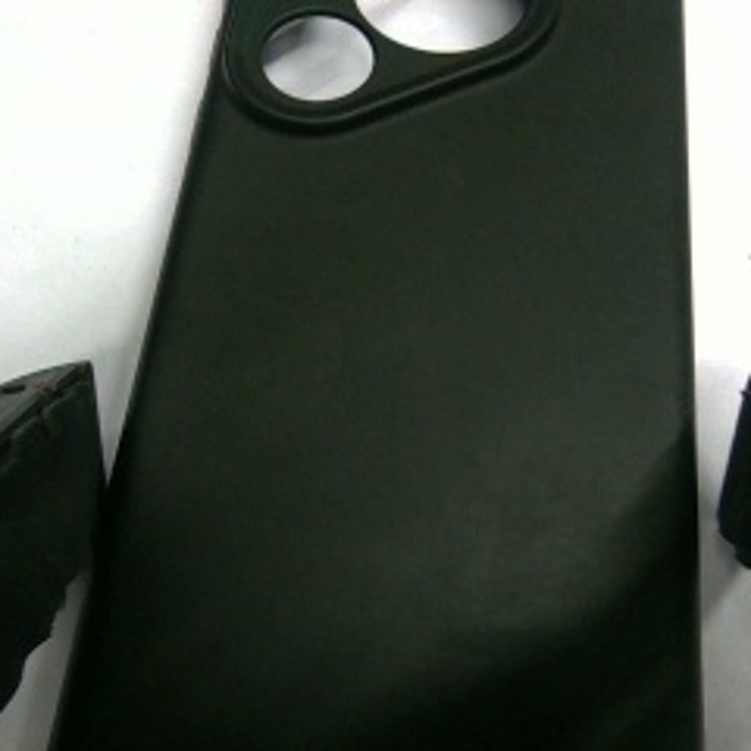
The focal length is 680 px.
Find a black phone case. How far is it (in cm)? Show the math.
Pixel: (392, 577)
Endpoints: (139, 375), (689, 375)
Apparent span = 689 − 139 = 550 px
True span ≈ 7.2 cm
Depth = focal length × true span / apparent span = 680 × 7.2 / 550 = 8.9 cm
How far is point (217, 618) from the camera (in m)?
0.08
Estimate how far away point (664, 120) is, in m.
0.10
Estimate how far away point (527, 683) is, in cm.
7.8
